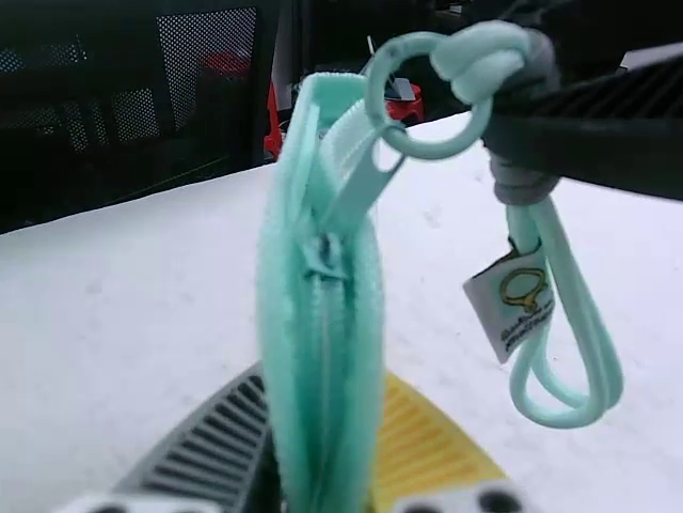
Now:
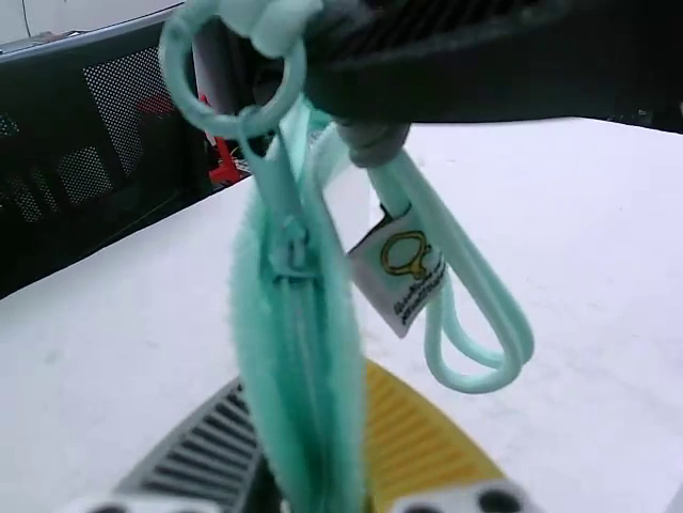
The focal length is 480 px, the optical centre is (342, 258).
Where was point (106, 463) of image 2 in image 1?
[118, 397]
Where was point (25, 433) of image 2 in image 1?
[44, 352]
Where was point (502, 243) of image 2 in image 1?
hidden
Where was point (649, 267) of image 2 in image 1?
out of view
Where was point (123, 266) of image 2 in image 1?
[161, 213]
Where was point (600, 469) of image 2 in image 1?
out of view
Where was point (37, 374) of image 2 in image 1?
[65, 299]
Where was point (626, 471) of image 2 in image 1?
out of view
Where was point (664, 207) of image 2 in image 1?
out of view
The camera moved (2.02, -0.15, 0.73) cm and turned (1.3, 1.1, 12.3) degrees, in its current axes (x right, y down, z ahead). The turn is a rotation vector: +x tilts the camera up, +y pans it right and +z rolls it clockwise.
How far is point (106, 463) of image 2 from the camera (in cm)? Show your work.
Same point in image 1: (118, 397)
Lens distortion: small
Corrected for the turn = (118, 397) rotated by (-1.3, -1.1, -12.3) degrees = (142, 456)
Parallax in x = 142 − 106 = 36 px
Pixels from centre = 142 − 342 = -200 px
Depth = (focal length × move right − pixels from centre × move ahead) ÷ parallax = (480 × 2.02 − (-200) × 0.73) ÷ 36 = (969.6 − (-146)) ÷ 36 = 1115.6 ÷ 36 = 31.0 cm
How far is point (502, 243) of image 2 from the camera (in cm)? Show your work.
Same point in image 1: hidden, so can't triangulate
Estimated depth ≈ 44.6 cm
